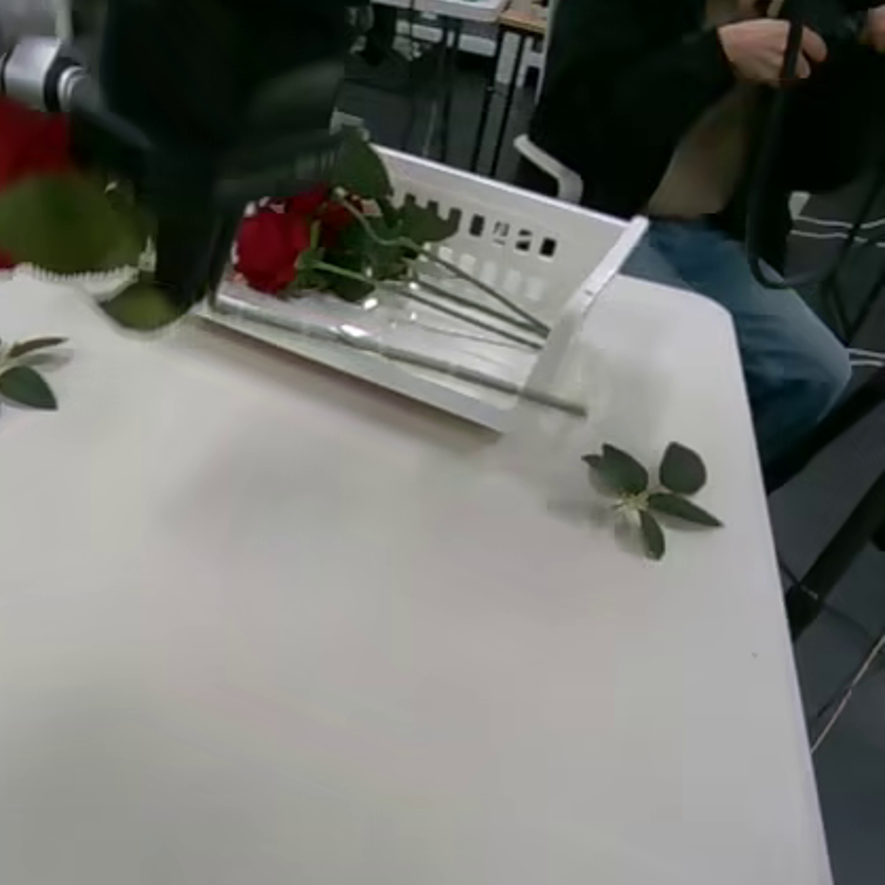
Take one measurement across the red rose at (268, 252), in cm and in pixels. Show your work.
Actual size ≈ 7.5 cm
Edge pixels: (253, 288), (286, 210)
Size in pixels = √((286 − 253)² + (288 − 210)²) = 85 px
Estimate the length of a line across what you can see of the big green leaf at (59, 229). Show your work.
Actual size ≈ 3.6 cm
Edge pixels: (59, 174), (59, 273)
Size in pixels = 273 − 174 = 99 px
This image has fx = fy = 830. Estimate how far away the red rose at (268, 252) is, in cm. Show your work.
Depth = focal length × actual size / size in pixels = 830 × 7.5 / 85 = 73.2 cm
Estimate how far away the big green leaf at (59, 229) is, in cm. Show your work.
Depth = focal length × actual size / size in pixels = 830 × 3.6 / 99 = 30.2 cm
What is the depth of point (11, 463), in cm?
56.1
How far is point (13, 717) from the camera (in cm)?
41.4
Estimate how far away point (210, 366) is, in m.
0.69
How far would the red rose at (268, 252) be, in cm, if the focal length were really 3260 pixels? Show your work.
Depth = focal length × actual size / size in pixels = 3260 × 7.5 / 85 = 287.6 cm
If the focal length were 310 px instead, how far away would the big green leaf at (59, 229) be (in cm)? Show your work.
Depth = focal length × actual size / size in pixels = 310 × 3.6 / 99 = 11.3 cm
